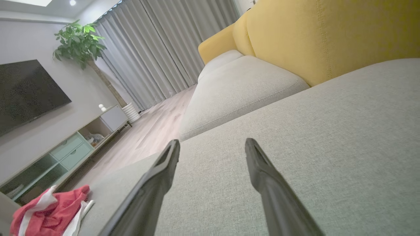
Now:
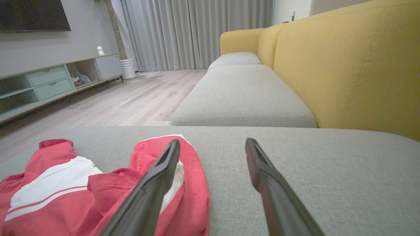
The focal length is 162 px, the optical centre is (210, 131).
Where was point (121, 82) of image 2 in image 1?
[130, 126]
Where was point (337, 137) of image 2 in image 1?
[324, 89]
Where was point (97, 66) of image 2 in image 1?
[104, 122]
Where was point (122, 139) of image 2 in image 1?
[139, 170]
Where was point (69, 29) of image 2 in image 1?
[70, 101]
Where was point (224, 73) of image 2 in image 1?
[211, 79]
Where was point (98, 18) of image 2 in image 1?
[90, 81]
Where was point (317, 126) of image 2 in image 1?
[310, 86]
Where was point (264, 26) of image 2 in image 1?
[233, 21]
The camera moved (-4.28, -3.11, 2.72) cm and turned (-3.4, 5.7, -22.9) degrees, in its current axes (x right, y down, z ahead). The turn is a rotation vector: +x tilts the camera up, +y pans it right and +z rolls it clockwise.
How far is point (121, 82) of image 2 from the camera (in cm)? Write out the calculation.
In image 1: (130, 126)
Lens distortion: small
Corrected for the turn = (130, 126) rotated by (3.4, -5.7, 22.9) degrees = (119, 80)
Shift in x = 119 − 121 = -2 px, too small to triangulate
Estimated depth ≈ 303.7 cm
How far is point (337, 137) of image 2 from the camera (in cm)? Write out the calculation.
In image 1: (324, 89)
Lens distortion: small
Corrected for the turn = (324, 89) rotated by (3.4, -5.7, 22.9) degrees = (311, 124)
Shift in x = 311 − 337 = -26 px
Pixels from centre = 311 − 210 = 101 px
Depth = (focal length × move right − pixels from centre × move ahead) / shift = (162 × (-4.28) − 101 × 2.72) / (-26) = (-693.36 − 274.72) / (-26) = -968.08 / (-26) = 37.2 cm
